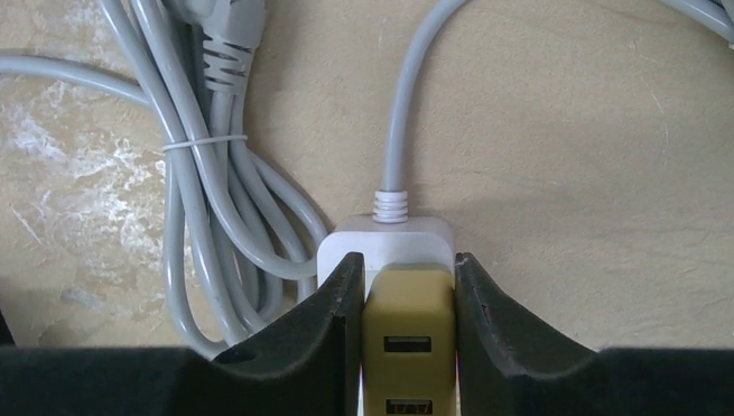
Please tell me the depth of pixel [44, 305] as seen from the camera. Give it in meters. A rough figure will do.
0.23
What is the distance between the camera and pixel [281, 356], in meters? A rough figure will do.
0.07
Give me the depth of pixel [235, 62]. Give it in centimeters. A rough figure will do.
18
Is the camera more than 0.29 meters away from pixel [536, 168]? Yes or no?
No
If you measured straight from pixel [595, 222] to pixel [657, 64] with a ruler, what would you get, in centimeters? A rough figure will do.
6
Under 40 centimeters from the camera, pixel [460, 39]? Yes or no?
Yes
